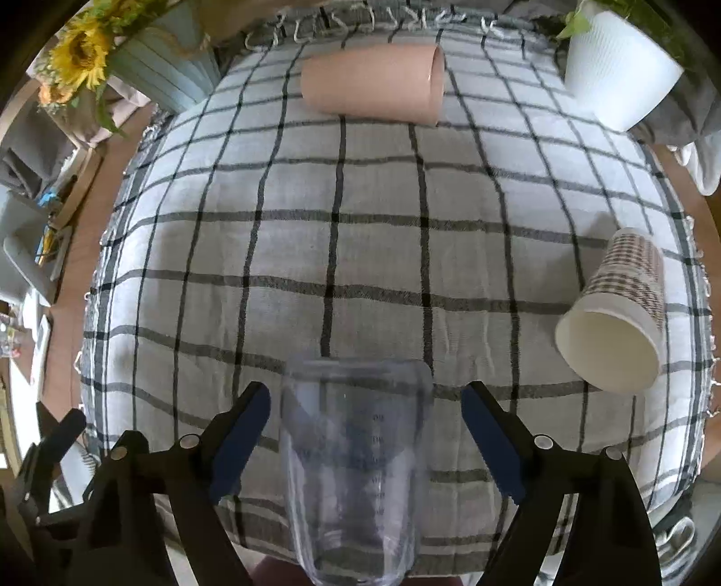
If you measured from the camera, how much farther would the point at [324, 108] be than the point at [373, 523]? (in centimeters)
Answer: Around 5.4 cm
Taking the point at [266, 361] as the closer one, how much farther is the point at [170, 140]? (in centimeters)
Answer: Around 6.9 cm
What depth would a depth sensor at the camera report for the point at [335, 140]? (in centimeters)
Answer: Around 19.3 cm
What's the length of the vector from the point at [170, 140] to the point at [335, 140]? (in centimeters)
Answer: Around 23.4 cm
